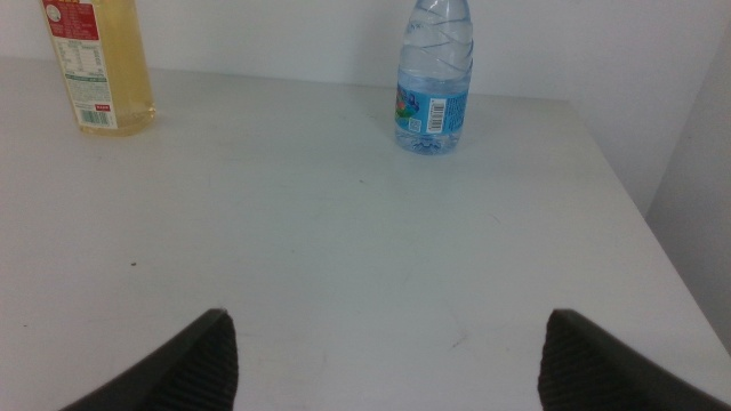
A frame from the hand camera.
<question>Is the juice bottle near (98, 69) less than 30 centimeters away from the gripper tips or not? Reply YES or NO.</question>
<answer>NO.</answer>
